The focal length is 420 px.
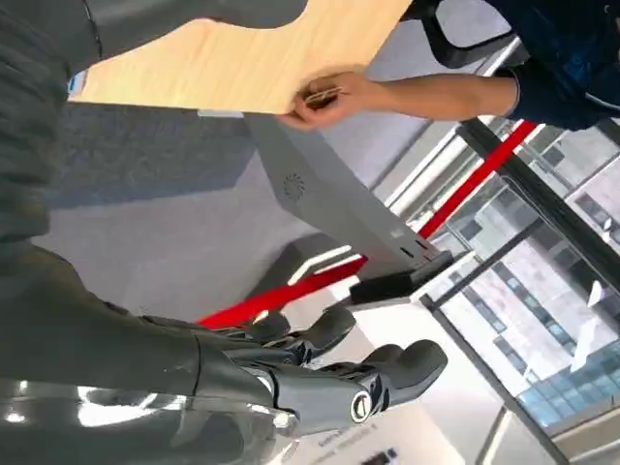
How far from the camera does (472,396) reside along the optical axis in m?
3.264

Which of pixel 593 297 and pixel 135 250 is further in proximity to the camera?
pixel 593 297

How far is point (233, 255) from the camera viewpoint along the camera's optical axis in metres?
2.907

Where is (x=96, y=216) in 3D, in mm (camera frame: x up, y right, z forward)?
(65, -867, 1746)

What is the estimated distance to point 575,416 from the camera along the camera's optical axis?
128.10 inches

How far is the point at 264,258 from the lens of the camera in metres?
3.301

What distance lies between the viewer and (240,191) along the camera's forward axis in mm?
2275

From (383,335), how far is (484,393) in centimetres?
97.9

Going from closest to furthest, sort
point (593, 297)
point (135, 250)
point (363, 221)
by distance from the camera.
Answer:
1. point (363, 221)
2. point (135, 250)
3. point (593, 297)

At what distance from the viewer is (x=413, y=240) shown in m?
1.282

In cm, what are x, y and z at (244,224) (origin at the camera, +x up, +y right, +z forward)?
(5.0, -40.1, 262.5)

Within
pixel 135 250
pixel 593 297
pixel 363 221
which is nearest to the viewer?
pixel 363 221

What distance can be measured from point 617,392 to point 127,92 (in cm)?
395.6

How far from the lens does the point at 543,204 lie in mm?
2862

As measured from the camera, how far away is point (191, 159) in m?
1.780

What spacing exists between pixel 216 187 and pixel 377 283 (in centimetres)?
115.7

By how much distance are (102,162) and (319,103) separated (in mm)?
1177

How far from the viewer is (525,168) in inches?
116.98

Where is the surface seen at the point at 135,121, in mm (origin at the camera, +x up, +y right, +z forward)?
(367, -577, 1415)

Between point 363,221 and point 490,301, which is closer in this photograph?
point 363,221

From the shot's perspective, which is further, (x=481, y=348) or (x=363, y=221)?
(x=481, y=348)

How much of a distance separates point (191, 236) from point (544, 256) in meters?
2.689

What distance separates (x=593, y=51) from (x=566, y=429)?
3.633 m
